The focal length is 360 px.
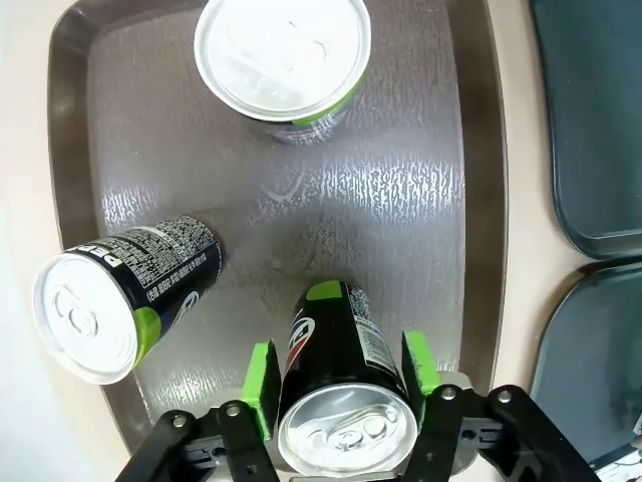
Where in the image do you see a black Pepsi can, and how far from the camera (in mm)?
(345, 427), 109 mm

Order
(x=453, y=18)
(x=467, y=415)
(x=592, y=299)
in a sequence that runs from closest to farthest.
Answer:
(x=467, y=415) → (x=453, y=18) → (x=592, y=299)

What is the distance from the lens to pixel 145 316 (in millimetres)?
119

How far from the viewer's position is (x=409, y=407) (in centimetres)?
10.9

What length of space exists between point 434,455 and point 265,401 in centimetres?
5.6

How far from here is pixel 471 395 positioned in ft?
0.325

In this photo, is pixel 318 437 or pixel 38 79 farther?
pixel 38 79

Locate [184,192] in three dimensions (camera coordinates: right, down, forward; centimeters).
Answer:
(-8.7, -3.4, 21.8)

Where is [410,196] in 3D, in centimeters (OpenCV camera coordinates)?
(5.6, -3.1, 21.9)

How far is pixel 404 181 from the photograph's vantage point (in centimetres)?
21.7

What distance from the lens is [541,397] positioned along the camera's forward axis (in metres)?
0.258

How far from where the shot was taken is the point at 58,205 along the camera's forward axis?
0.645 ft

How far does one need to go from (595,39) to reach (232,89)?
0.282 meters

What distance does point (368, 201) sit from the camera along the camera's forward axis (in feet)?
0.721

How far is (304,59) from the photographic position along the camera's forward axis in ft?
0.306

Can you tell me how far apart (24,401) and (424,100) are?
1.530ft

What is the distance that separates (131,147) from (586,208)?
0.325 m

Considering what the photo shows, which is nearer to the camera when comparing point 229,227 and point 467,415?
point 467,415
